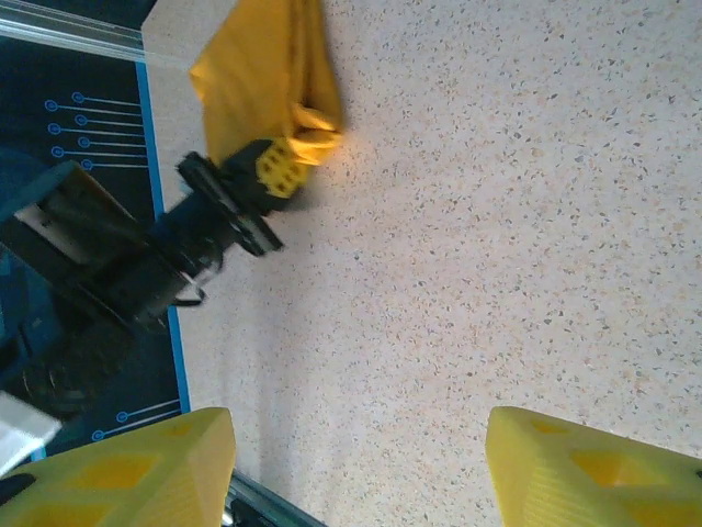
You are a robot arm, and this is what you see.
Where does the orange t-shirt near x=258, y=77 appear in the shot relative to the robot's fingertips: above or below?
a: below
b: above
b
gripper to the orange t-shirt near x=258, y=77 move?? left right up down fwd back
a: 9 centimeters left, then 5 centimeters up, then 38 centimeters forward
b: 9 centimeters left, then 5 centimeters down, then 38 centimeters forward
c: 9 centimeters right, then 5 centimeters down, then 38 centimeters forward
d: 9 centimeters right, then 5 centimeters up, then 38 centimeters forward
a
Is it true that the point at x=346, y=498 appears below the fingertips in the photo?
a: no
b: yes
b
